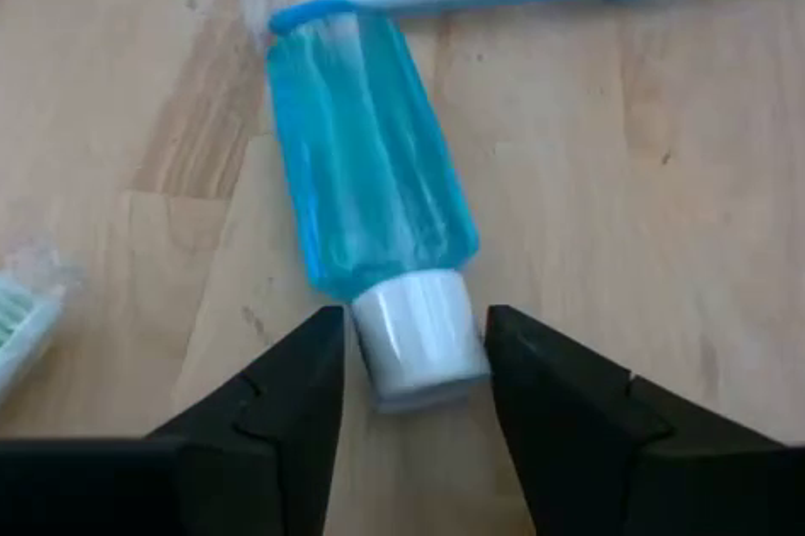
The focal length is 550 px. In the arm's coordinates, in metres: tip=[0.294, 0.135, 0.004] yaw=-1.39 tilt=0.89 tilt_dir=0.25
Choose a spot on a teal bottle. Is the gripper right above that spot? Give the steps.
Teal bottle: at (371, 179)
Going straight down, the gripper lands at: (415, 325)
Error right in the picture: about -0.008 m
Error up in the picture: about 0.028 m
Picture right, in the arm's axes = (cos(yaw), sin(yaw)) = (cos(-1.39), sin(-1.39)) = (0.180, -0.984)
Picture up, in the arm's axes = (-sin(yaw), cos(yaw)) = (0.984, 0.180)
Move = error right * picture right + error up * picture up = -0.008 * (0.180, -0.984) + 0.028 * (0.984, 0.180) = (0.026, 0.013) m
Goal = tip + move = (0.294, 0.135) + (0.026, 0.013) = (0.320, 0.148) m
Distance to move = sqrt(0.026^2 + 0.013^2) = 0.029 m
Lined up (within 0.02 m)? 0.029 >= 0.02, so no
